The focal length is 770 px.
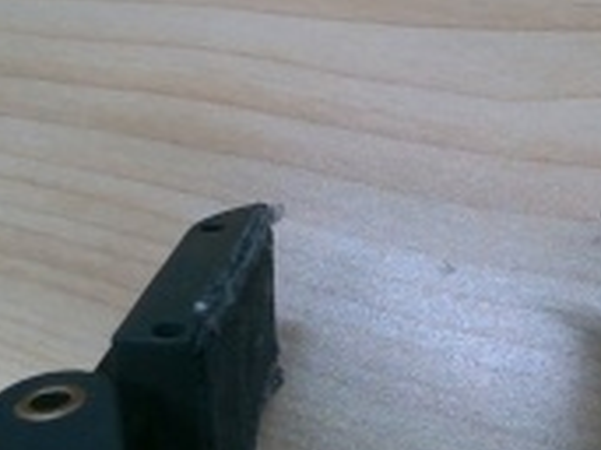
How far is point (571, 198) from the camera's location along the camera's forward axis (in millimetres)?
120

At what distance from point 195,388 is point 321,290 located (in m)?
0.051

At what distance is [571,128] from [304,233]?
0.049 meters

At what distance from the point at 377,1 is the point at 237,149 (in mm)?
42

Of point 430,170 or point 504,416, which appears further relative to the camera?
point 430,170

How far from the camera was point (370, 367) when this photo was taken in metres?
0.109

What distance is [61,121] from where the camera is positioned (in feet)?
0.445

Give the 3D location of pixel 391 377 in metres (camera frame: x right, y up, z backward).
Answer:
(0.013, -0.022, -0.108)

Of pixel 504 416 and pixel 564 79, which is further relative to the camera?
pixel 564 79

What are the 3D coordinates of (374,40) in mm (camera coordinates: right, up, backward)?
(14, 34, -140)

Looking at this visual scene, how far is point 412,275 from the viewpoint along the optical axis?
0.379 ft

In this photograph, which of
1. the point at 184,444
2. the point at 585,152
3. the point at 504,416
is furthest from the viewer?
the point at 585,152

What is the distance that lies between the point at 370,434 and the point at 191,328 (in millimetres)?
46

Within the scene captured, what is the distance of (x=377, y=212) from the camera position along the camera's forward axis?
121 millimetres

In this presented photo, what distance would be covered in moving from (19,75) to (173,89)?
2.8cm

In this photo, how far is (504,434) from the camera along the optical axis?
10.2cm

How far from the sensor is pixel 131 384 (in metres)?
0.067

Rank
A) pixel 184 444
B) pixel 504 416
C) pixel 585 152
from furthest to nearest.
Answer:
1. pixel 585 152
2. pixel 504 416
3. pixel 184 444

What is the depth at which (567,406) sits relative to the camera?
0.103 m

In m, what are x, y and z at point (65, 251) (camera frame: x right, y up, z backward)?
(-0.036, -0.004, -0.123)

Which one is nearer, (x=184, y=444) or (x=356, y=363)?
(x=184, y=444)

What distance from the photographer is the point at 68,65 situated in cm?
14.2

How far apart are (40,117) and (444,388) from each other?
0.082 meters
